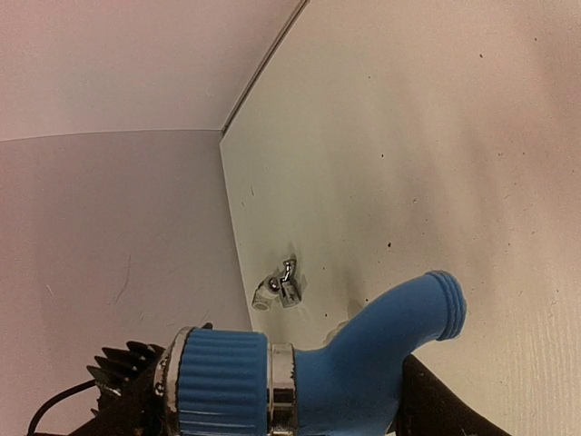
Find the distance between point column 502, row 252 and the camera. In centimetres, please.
20.4

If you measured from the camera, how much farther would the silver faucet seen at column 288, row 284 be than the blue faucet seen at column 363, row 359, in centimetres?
41.6

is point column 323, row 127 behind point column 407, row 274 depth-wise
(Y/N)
Y

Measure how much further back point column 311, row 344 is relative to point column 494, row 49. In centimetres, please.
28.6

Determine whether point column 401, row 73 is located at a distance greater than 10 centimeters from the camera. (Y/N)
Y

